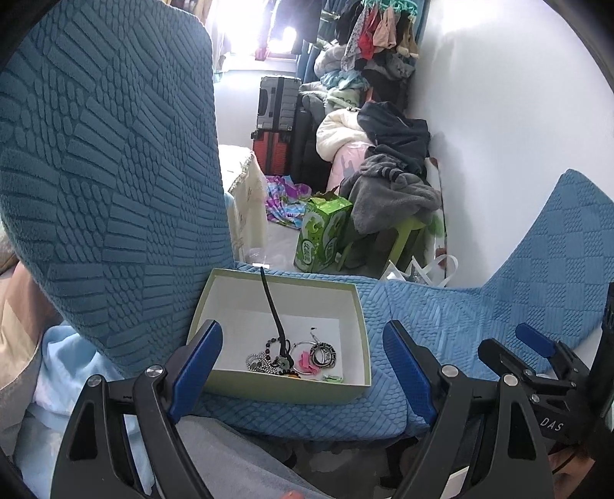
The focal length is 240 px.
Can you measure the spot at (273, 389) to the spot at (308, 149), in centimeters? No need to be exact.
148 centimeters.
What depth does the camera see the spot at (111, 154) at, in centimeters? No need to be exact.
13 centimeters.
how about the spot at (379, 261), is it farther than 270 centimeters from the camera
No.
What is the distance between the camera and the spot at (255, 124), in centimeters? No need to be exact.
204 centimeters.
